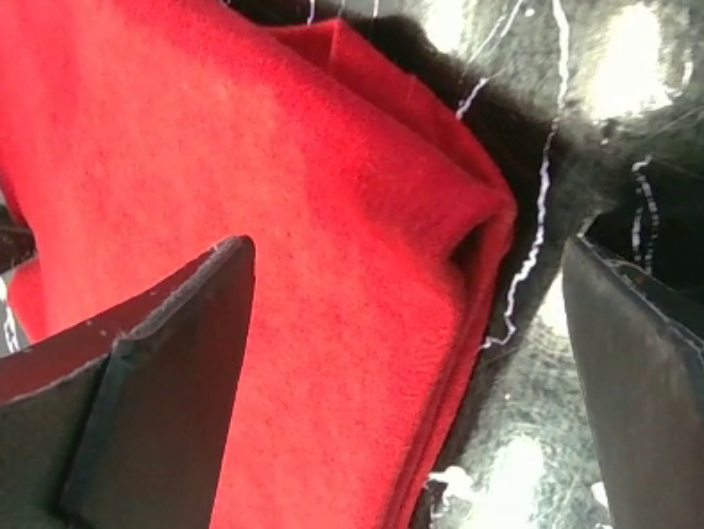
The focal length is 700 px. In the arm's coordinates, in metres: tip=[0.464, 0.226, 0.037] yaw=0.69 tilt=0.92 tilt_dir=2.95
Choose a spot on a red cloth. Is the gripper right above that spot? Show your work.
Red cloth: at (163, 125)
Where the gripper would land: (408, 251)
Offset right in the image ≈ -0.096 m
Offset up in the image ≈ 0.019 m
Image right, in the arm's axes = (cos(yaw), sin(yaw)) = (cos(0.69), sin(0.69)) = (0.771, 0.637)
Image up, in the arm's axes = (-sin(yaw), cos(yaw)) = (-0.637, 0.771)
Move = offset right * image right + offset up * image up = -0.096 * (0.771, 0.637) + 0.019 * (-0.637, 0.771) = (-0.086, -0.047) m
Target = tip + move = (0.464, 0.226) + (-0.086, -0.047) = (0.378, 0.179) m
Length of the move = sqrt((-0.086)^2 + (-0.047)^2) = 0.098 m
Lined up (within 0.02 m)? 0.098 >= 0.02, so no
